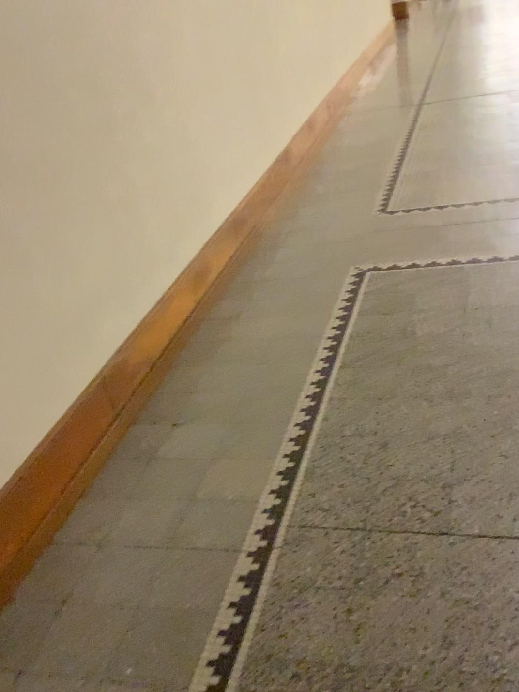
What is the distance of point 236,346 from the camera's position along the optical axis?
293 cm

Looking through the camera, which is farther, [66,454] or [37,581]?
[66,454]

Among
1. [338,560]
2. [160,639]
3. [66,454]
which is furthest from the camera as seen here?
[66,454]

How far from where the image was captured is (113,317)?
2594 mm

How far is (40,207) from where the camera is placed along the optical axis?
220 cm

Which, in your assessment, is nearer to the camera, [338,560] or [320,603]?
[320,603]

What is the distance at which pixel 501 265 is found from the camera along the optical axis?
3.16 m

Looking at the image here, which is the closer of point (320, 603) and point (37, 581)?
point (320, 603)

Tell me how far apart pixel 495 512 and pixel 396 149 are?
134 inches

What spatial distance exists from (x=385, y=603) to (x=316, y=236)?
2401 millimetres

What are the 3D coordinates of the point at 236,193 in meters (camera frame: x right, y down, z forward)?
(-0.11, -0.77, 3.85)

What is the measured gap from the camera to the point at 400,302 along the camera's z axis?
119 inches

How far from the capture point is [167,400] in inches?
105

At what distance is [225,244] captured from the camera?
143 inches

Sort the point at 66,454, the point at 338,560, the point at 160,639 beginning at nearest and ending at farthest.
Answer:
the point at 160,639
the point at 338,560
the point at 66,454

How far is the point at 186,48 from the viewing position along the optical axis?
3.26m

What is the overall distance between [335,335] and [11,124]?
1.36m

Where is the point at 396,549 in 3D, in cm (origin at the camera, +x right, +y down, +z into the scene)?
(33, 49, 184)

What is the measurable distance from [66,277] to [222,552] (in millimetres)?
960

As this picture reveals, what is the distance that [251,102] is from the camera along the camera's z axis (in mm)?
4134

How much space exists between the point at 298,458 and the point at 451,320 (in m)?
0.92

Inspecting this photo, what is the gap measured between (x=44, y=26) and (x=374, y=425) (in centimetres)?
153

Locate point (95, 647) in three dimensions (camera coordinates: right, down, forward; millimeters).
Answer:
(-370, 679, 1723)
